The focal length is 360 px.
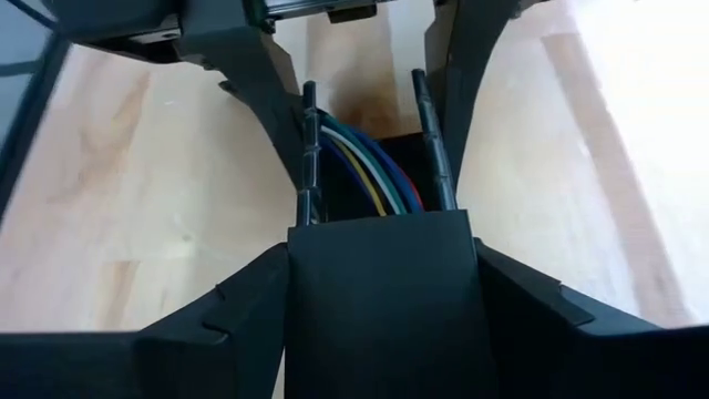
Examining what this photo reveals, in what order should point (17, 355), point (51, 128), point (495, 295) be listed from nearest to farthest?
point (17, 355), point (495, 295), point (51, 128)

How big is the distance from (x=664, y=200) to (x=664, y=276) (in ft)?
0.10

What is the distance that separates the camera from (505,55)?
0.16 metres

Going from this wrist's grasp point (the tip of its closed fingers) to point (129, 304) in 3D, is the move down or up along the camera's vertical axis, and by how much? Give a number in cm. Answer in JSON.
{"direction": "down", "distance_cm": 2.1}

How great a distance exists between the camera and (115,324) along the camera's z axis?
0.438ft

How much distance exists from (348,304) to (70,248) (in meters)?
0.13

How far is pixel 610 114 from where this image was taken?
0.478 feet

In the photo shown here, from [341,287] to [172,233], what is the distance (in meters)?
0.09

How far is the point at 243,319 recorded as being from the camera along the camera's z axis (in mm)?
63

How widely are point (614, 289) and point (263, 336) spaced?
117 mm

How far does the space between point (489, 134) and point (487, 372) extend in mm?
99

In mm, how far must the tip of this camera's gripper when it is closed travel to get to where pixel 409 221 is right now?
23

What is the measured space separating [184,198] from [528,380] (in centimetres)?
14.0

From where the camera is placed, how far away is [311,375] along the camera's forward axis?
80 mm

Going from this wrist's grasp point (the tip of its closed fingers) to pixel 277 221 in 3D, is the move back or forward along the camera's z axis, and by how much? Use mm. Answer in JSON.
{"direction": "forward", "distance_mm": 35}

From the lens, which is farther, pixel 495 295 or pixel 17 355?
pixel 495 295

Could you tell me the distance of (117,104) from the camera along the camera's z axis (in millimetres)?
178

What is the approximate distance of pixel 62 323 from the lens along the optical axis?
0.446 feet

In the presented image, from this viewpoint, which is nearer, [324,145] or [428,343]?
[428,343]

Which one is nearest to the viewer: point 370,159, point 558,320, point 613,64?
point 558,320

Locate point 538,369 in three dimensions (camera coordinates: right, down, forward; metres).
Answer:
(0.035, 0.032, 0.068)

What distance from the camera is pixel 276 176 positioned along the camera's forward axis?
0.502 feet

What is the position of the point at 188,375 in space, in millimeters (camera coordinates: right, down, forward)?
(-21, 23, 46)

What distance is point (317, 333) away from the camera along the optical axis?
0.273 ft

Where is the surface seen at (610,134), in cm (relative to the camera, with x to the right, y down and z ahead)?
(10.2, -2.6, 14.2)

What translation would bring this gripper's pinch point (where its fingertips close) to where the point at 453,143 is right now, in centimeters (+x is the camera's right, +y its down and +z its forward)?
(2.2, -3.7, 1.0)

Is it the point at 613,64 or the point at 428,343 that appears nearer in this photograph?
the point at 428,343
